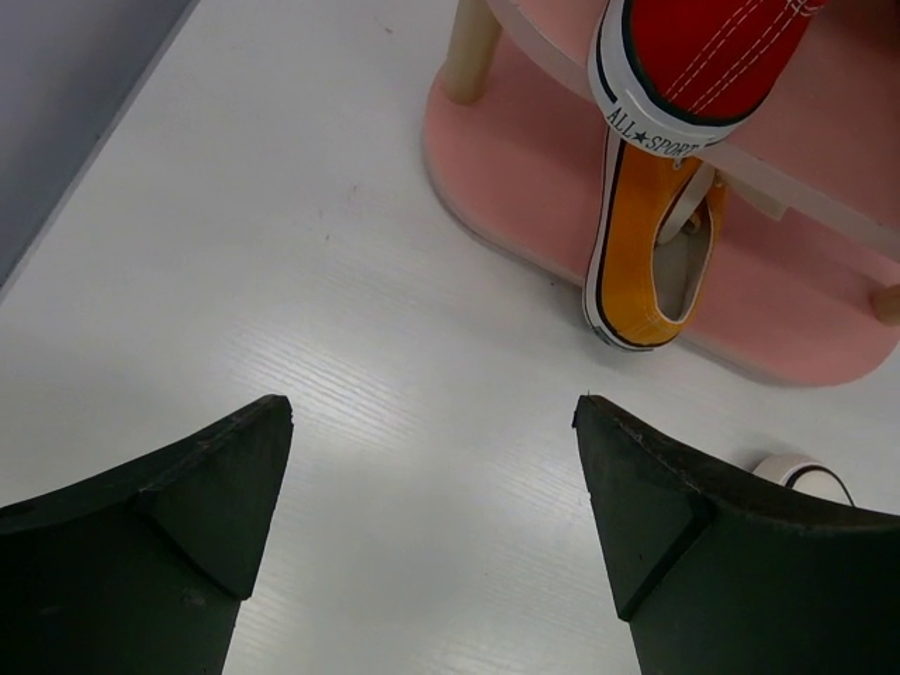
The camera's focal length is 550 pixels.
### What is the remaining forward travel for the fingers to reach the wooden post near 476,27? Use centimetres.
Around 26.0 centimetres forward.

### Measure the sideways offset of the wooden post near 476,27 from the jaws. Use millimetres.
Something like 20 millimetres to the right.

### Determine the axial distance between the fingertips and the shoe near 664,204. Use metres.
0.189 metres ahead.

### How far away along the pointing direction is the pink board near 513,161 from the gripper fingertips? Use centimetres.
Approximately 26.1 centimetres.

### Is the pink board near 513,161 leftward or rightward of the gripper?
From what I can see, right.

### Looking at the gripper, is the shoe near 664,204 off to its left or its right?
right

